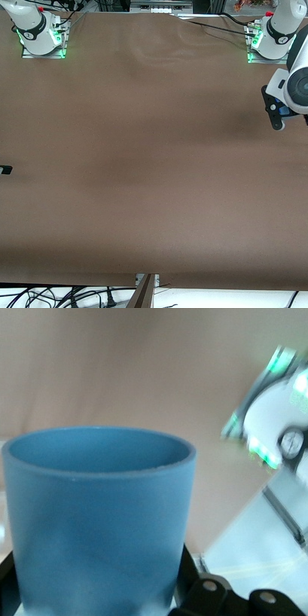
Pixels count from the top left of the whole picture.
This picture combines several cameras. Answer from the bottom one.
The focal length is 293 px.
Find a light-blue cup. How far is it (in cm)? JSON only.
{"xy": [100, 504], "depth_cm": 8.9}
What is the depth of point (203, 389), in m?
0.512
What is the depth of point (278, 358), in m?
0.509
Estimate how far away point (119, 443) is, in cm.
15.5
